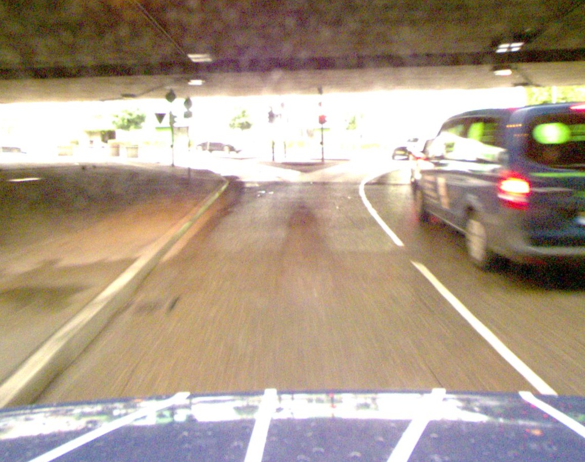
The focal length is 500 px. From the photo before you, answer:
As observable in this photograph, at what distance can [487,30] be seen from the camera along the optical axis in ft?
42.3

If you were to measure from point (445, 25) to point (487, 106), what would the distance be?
52.4 meters

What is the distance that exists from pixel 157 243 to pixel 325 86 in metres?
20.7

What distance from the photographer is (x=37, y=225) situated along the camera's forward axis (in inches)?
362

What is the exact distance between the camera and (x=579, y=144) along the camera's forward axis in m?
4.51

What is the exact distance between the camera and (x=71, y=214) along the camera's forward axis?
34.7 ft

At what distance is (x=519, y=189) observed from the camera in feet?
15.3

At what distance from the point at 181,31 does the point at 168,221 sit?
18.5 ft

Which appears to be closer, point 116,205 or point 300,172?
point 116,205

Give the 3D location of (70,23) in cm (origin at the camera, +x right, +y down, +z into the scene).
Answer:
(-514, -476, 1065)

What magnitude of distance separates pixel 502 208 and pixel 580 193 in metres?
0.66

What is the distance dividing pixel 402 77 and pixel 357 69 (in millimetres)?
3438

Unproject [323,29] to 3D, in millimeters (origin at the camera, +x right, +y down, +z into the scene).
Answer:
(802, -5154, 12131)

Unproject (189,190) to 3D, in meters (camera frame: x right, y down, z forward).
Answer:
(-3.07, -1.22, 14.61)

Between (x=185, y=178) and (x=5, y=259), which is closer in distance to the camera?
(x=5, y=259)

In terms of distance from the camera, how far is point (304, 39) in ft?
43.5

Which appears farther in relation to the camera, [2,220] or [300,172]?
[300,172]

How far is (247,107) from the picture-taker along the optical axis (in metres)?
52.0

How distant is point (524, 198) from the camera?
184 inches

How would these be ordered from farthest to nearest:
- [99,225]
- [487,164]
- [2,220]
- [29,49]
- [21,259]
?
[29,49] → [2,220] → [99,225] → [21,259] → [487,164]

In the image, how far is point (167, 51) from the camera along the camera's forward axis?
14.5m

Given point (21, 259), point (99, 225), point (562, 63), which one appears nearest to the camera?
point (21, 259)

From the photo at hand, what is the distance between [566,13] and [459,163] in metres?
8.01
